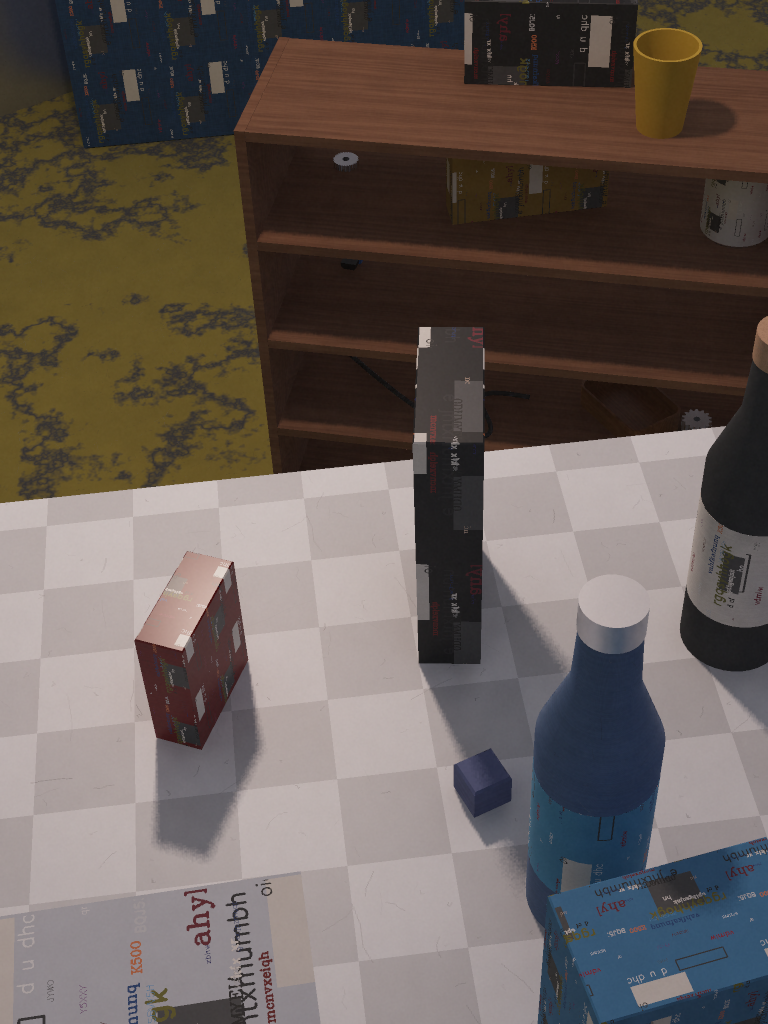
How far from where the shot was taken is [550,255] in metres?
1.634

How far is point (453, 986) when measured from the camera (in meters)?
0.786

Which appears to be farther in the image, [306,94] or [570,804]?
[306,94]

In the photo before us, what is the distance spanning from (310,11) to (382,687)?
2009mm

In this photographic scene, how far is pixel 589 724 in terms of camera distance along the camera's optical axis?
690 mm

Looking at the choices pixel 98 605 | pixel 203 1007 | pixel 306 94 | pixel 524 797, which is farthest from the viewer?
pixel 306 94

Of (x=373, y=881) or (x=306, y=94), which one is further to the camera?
(x=306, y=94)

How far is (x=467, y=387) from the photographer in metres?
0.835

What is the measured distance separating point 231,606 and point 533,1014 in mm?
278

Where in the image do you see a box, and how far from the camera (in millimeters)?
[449,492], 830 millimeters

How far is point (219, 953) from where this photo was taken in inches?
31.63

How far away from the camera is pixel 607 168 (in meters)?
1.522

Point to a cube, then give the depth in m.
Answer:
(482, 782), 0.844 m

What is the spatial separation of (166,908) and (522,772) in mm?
209

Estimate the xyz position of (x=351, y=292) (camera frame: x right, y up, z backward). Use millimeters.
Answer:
(-38, 255, -1820)

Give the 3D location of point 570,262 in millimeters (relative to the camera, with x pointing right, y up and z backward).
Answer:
(194, 259, -1625)

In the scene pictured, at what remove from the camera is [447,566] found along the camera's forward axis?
2.858ft

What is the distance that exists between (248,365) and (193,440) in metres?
0.180

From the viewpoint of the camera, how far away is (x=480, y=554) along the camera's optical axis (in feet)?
2.831
